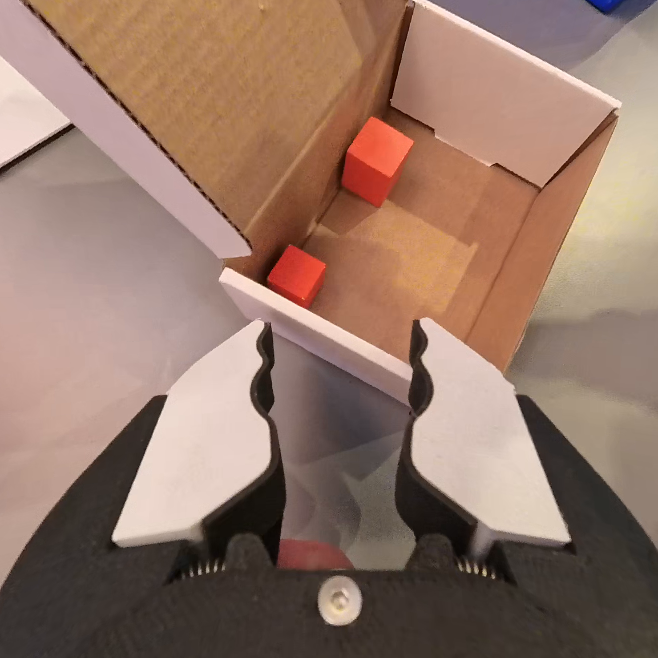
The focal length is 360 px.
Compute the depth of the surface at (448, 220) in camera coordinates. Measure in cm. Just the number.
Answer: 20.0
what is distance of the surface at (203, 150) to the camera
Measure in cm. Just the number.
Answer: 10.7
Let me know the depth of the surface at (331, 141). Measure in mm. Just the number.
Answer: 160
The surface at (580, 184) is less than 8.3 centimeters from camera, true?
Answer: No
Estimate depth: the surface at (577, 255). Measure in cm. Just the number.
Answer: 20.0
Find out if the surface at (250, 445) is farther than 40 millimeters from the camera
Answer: Yes
